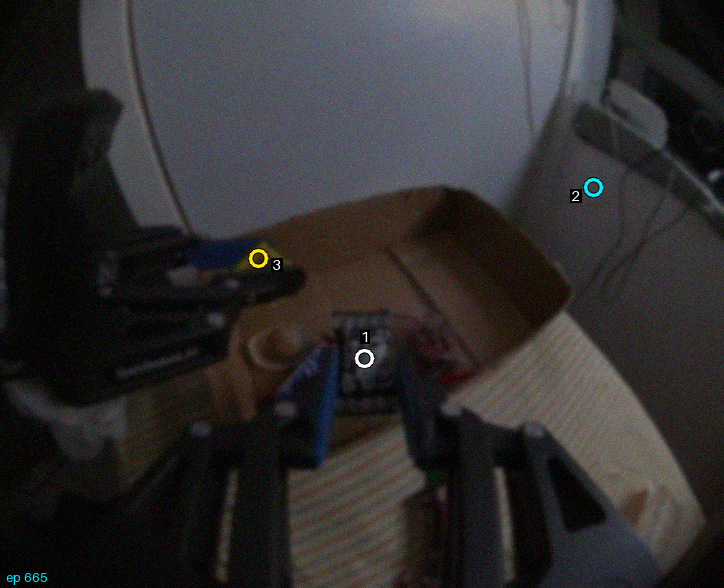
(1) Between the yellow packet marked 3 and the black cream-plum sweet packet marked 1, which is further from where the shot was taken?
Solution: The yellow packet
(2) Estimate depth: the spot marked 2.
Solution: 36.9 centimetres
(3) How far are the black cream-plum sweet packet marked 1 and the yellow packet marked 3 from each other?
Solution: 9.4 centimetres
